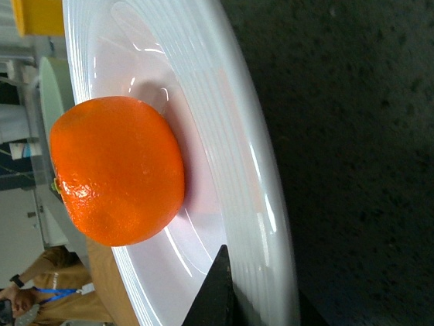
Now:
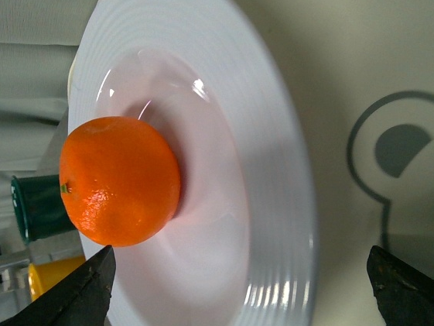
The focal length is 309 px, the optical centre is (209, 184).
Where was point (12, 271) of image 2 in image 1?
[17, 64]
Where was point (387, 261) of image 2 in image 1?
on the gripper
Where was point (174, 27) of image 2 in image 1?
out of view
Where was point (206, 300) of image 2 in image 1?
out of view
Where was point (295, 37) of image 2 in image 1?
out of view
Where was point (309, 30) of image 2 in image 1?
out of view
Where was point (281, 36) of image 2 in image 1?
out of view
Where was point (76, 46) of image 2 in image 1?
out of view
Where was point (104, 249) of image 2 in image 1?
on the gripper
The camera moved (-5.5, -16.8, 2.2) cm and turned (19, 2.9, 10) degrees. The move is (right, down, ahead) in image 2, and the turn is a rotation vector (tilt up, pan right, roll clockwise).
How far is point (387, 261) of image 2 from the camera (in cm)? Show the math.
Same point in image 1: it moves with the camera, so can't triangulate
Estimated depth ≈ 9.1 cm
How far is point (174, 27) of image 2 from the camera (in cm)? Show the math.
Same point in image 1: out of view, so can't triangulate
Estimated depth ≈ 13.5 cm
